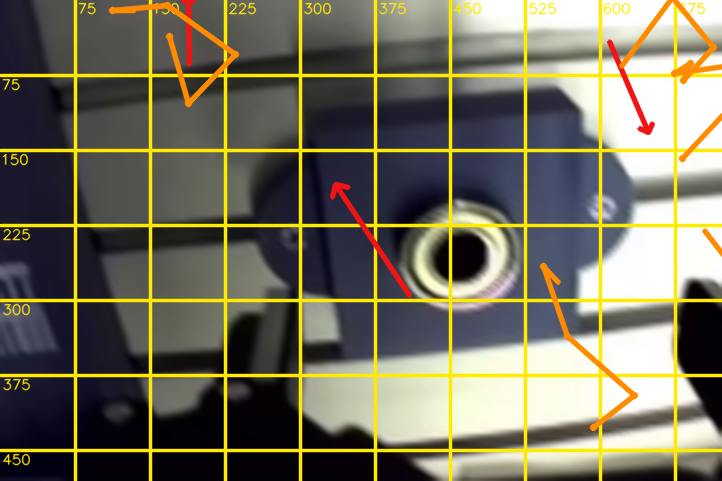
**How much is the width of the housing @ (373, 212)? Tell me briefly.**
Around 3.0 inches, I'd say.

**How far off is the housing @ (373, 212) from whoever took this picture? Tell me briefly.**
Approximately 8.7 inches.

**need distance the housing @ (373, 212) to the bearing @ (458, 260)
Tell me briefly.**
My estimate is 1.1 inches.

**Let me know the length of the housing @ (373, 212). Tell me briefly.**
About 4.6 inches.

